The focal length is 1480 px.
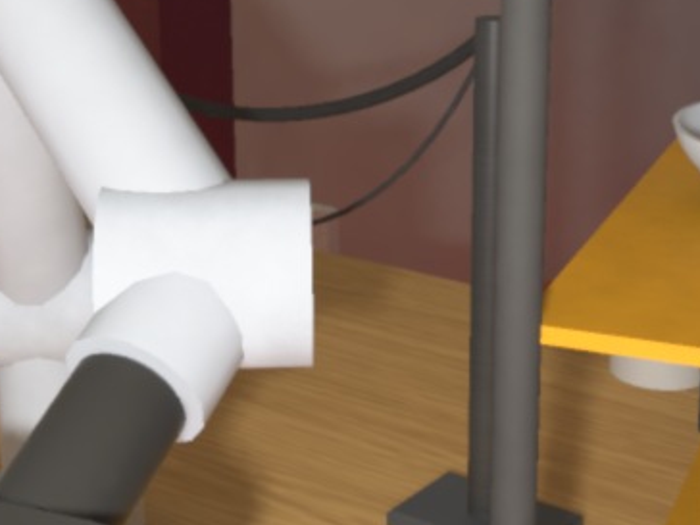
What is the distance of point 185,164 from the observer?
645 mm

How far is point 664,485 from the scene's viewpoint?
1.032 meters

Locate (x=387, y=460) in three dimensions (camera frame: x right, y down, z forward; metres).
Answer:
(0.027, 0.142, 1.069)

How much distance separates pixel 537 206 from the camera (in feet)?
1.819

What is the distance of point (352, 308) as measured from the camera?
1.361 m

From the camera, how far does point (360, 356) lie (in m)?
1.252

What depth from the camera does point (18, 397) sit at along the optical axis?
2.938ft

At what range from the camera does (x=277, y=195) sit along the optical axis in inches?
25.06

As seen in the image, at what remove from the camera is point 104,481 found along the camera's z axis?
0.564 meters

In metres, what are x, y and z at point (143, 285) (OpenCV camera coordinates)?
(-0.086, 0.010, 0.614)

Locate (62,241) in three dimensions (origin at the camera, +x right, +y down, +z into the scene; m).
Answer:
(-0.165, -0.012, 0.844)

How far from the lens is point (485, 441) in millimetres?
938
